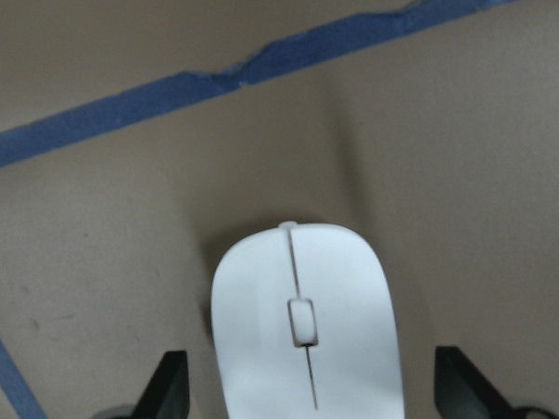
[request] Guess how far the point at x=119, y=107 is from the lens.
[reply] 5.1 inches
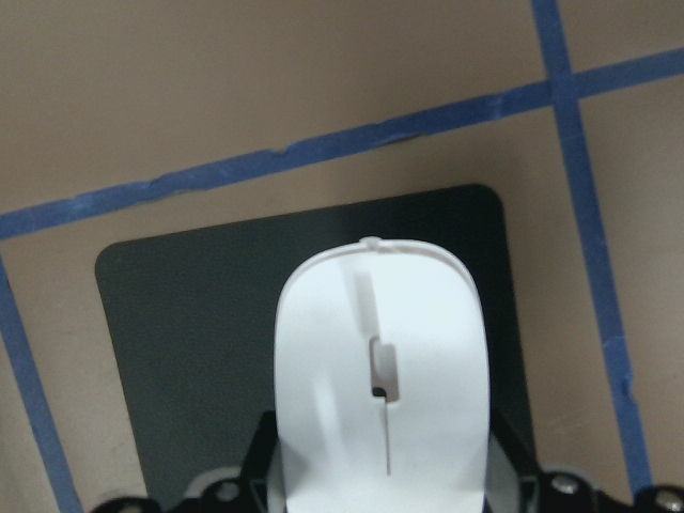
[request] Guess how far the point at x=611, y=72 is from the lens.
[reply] 7.4 inches
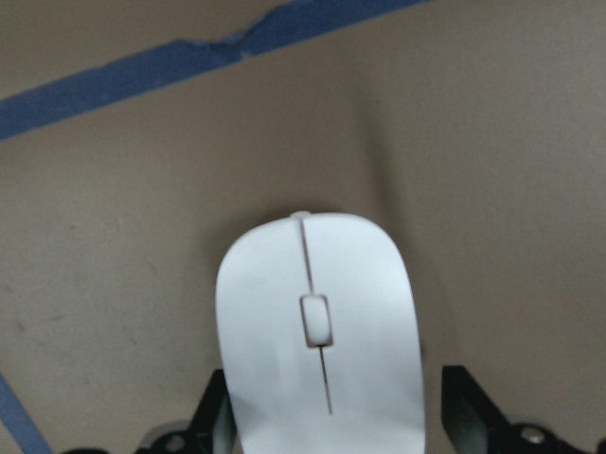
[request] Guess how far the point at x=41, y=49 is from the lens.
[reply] 4.5 inches
